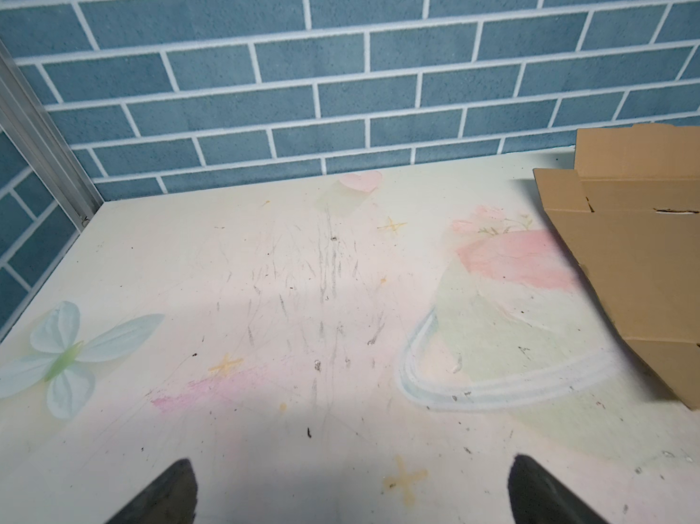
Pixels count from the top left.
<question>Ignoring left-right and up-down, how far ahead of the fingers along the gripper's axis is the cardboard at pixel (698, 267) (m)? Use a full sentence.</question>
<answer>The axial distance from the jaws to the cardboard is 0.17 meters.</answer>
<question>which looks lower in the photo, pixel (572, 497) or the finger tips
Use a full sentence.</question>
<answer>In the photo, pixel (572, 497) appears lower than the finger tips.</answer>
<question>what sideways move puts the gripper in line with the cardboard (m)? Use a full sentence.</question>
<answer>Relative to the jaws, the side-to-side position of the cardboard is 0.29 meters right.</answer>
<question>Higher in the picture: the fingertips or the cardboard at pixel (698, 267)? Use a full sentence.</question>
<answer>In the picture, the cardboard at pixel (698, 267) appears higher than the fingertips.</answer>
